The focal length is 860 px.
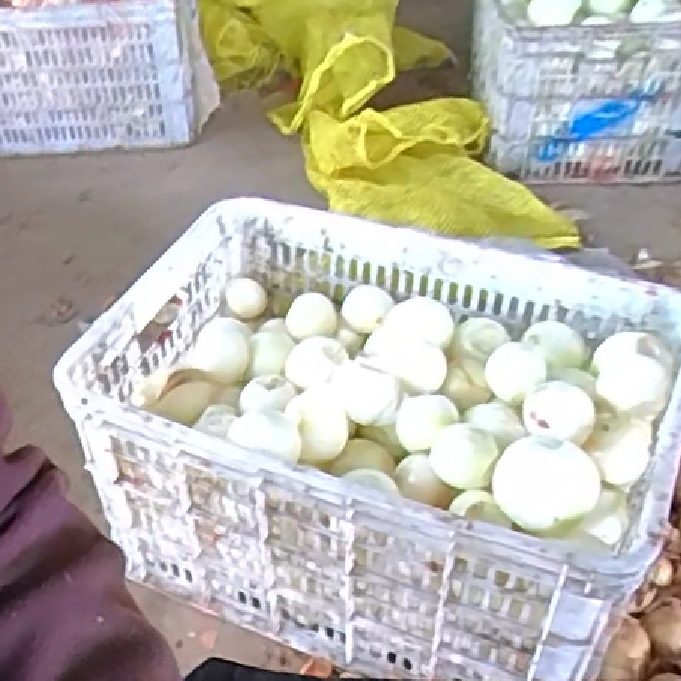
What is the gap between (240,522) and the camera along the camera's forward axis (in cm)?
76.4

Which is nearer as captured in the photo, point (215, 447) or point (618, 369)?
point (215, 447)

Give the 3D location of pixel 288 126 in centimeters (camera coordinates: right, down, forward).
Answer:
(-10.3, -40.5, 168.3)

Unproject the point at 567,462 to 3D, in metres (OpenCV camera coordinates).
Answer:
(0.170, 0.093, 0.661)

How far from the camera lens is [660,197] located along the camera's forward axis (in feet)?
4.739

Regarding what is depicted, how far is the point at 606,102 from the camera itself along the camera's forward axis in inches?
54.83

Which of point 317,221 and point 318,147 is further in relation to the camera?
point 318,147

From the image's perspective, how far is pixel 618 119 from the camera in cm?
140.6

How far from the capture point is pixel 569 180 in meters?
1.485

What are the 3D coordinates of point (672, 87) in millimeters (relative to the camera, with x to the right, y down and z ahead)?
(489, -371, 1371)

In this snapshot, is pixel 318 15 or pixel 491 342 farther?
pixel 318 15

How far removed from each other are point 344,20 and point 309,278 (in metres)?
0.770

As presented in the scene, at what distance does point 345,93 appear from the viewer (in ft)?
5.298

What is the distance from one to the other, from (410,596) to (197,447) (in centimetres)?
22.2

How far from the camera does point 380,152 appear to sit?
1.529 metres

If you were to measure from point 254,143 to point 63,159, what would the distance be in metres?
0.381

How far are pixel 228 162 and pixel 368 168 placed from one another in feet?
1.014

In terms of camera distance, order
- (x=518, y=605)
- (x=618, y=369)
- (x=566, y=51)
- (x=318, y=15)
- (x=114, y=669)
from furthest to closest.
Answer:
(x=318, y=15), (x=566, y=51), (x=618, y=369), (x=518, y=605), (x=114, y=669)

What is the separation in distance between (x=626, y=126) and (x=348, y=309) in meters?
0.675

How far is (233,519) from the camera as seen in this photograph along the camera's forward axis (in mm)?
768

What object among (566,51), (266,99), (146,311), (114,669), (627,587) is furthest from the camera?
(266,99)

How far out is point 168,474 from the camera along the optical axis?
76.8 cm

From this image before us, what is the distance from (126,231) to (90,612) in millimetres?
1293
